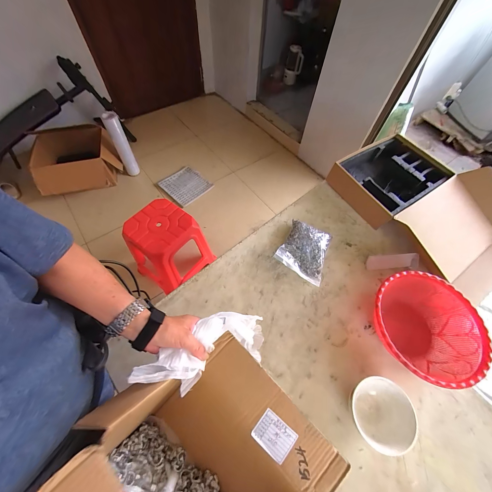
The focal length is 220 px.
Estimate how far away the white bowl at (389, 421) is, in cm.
47.2
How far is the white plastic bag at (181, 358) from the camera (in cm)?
40.6
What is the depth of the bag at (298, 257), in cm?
67.2
